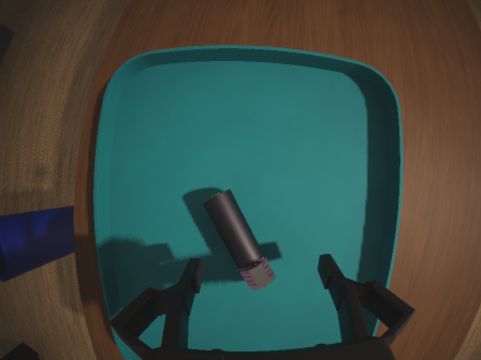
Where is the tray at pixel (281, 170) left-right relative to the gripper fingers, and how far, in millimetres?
right by 17 mm
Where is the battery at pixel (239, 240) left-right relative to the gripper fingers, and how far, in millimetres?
left by 13 mm
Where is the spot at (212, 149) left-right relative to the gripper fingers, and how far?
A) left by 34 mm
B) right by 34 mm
A
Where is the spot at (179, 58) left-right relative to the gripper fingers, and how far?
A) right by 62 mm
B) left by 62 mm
B
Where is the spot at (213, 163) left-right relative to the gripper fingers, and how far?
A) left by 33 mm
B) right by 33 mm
A
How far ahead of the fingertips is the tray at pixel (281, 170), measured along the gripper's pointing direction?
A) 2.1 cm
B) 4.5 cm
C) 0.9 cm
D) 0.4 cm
B
